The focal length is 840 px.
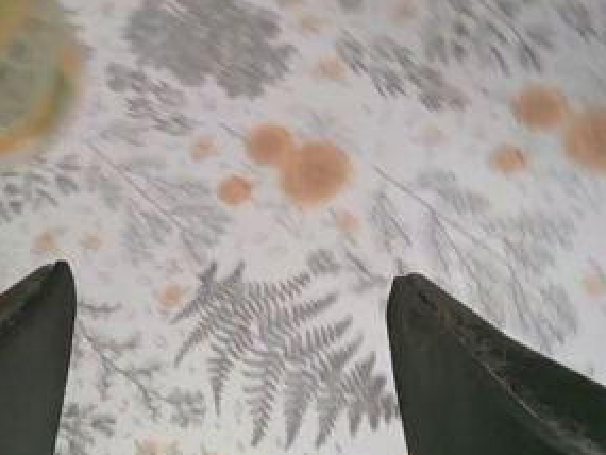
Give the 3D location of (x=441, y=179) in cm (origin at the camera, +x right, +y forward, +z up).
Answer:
(8.2, 51.2, 2.9)

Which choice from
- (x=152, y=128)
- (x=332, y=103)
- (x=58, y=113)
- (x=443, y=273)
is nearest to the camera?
(x=58, y=113)

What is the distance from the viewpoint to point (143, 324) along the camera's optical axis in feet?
1.764

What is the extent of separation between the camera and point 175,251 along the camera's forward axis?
1.809 feet

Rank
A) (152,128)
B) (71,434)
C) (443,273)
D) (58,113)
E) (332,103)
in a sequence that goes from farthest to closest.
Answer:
(152,128) > (332,103) > (71,434) > (443,273) > (58,113)

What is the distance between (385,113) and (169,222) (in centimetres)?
16.1

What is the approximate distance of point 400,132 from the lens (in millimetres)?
534

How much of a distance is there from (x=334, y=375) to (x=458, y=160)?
0.486 ft

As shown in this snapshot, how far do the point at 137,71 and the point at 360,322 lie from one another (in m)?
0.271

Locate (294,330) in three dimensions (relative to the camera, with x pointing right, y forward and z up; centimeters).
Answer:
(-0.6, 50.4, -6.1)

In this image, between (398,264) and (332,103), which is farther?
(332,103)

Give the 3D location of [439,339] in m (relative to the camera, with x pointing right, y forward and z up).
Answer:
(0.018, 0.113, -0.015)

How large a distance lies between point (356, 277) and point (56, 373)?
0.377m

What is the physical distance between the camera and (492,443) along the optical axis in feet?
0.297

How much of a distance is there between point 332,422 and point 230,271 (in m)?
0.117

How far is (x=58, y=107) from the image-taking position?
23.1cm

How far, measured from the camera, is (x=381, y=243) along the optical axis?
1.665 ft

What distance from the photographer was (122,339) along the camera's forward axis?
0.538m

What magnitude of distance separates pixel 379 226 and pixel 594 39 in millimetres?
174

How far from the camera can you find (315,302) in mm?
506

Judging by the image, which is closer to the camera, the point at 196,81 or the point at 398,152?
the point at 398,152

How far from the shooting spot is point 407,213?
0.510m

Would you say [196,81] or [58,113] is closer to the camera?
[58,113]
